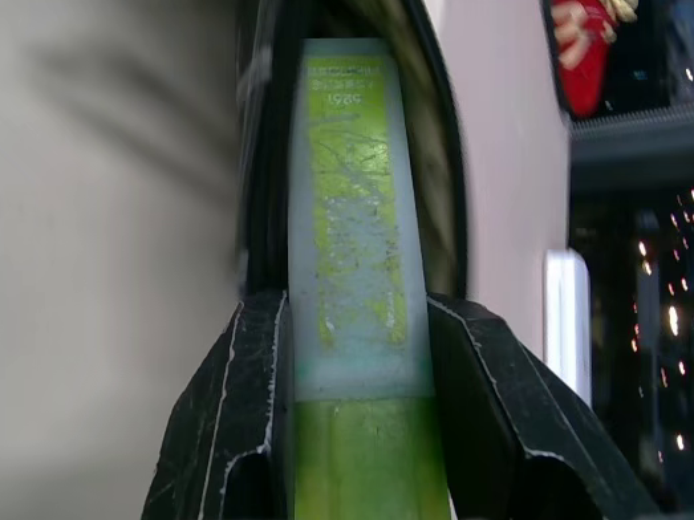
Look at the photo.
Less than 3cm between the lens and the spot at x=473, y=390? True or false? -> False.
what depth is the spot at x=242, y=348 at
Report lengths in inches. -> 3.0in.
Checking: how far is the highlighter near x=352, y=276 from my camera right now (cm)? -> 9.7cm.
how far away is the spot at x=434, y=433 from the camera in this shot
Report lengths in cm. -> 8.8cm.
